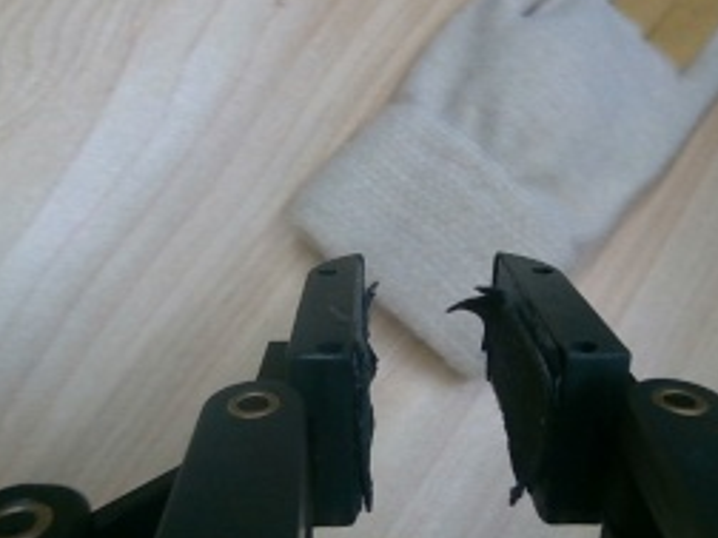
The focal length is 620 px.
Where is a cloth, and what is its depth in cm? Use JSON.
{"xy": [537, 120], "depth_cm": 18.2}
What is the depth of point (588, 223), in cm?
19.2
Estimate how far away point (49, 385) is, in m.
0.159
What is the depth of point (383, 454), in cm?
17.4
